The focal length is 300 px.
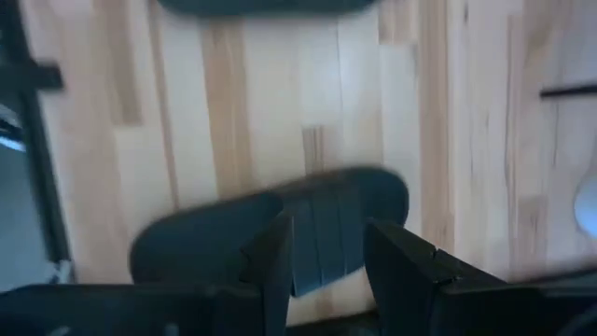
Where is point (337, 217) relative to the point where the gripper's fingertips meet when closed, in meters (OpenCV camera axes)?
(0.022, 0.022, 0.152)

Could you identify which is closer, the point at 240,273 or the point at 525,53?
the point at 240,273

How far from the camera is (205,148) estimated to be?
0.970ft

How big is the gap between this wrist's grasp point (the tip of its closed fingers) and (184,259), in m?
0.21

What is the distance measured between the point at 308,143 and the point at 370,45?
12.0 cm

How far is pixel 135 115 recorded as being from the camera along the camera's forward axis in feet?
0.92

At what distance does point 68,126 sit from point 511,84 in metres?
0.47

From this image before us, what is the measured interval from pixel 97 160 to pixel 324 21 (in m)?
0.26

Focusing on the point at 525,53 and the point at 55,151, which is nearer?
the point at 55,151

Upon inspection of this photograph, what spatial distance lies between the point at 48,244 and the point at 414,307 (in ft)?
1.12

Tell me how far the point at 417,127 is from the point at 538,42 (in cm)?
17.8

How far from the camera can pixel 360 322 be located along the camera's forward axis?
34.1 centimetres

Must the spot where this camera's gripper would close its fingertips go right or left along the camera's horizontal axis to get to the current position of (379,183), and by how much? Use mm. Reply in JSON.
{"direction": "right", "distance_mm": 69}

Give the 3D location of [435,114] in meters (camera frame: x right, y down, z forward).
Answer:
(0.151, -0.062, 0.335)

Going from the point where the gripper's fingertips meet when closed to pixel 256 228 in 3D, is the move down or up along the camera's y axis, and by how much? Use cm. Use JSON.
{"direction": "down", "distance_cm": 3.5}

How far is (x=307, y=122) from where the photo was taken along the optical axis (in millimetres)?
311

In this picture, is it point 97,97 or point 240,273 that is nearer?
point 240,273

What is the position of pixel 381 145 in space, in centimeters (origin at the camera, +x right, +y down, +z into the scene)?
(8.9, -2.7, 32.8)

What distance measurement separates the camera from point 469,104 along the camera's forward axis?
1.120 ft

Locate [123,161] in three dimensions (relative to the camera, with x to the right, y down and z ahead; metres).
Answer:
(-0.165, -0.008, 0.283)

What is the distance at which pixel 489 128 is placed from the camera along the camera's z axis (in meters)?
0.35

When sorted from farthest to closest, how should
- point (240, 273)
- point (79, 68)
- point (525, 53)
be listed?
point (525, 53), point (79, 68), point (240, 273)

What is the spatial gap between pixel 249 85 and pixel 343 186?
13.3cm

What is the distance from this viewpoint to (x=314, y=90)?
1.011ft

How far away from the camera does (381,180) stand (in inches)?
11.98

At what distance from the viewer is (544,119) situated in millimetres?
361

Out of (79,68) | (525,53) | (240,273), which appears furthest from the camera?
(525,53)
